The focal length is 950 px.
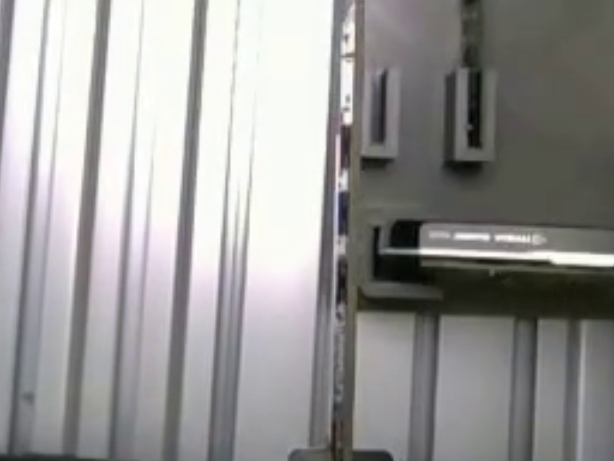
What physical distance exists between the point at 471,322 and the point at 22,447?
7.23 inches

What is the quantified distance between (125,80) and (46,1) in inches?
1.84

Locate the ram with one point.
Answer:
(339, 258)

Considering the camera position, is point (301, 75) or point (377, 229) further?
point (301, 75)

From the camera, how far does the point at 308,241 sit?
1.253 ft

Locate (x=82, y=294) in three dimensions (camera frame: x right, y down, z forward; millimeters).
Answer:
(-89, 25, 377)

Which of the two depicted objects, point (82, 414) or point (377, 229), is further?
point (82, 414)

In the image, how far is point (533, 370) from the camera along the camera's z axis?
0.389m

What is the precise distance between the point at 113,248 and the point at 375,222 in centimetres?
10.4

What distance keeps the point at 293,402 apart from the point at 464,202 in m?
0.103

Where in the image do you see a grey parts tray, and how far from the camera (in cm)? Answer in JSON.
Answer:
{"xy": [560, 90], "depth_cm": 37.8}

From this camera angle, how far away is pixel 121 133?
1.241ft

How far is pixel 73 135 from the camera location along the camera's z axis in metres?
0.377

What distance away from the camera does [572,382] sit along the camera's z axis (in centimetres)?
39.0

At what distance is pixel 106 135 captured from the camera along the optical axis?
378mm

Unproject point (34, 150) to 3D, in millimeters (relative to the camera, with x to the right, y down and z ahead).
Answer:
(-110, -33, 376)

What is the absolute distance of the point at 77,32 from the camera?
1.236ft

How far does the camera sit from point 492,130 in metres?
0.358
